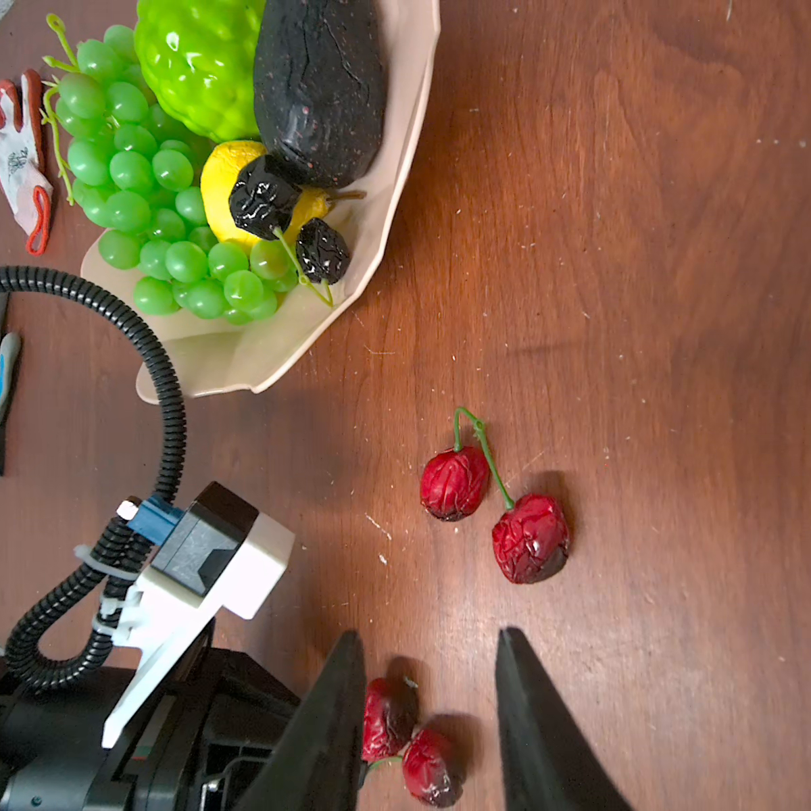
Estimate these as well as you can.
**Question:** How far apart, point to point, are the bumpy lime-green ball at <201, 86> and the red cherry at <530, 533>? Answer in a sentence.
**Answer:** From the bumpy lime-green ball at <201, 86> to the red cherry at <530, 533> it is 23.7 cm.

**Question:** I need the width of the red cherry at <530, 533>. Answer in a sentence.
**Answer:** The width across the red cherry at <530, 533> works out to 2.9 cm.

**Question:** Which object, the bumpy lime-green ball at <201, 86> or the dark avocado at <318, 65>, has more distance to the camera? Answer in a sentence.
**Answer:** When the bumpy lime-green ball at <201, 86> and the dark avocado at <318, 65> are compared by camera distance, the farther is the bumpy lime-green ball.

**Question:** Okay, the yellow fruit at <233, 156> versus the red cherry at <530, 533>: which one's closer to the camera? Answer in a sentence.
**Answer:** Comparing the yellow fruit at <233, 156> and the red cherry at <530, 533>, the smaller distance from the camera belongs to the red cherry.

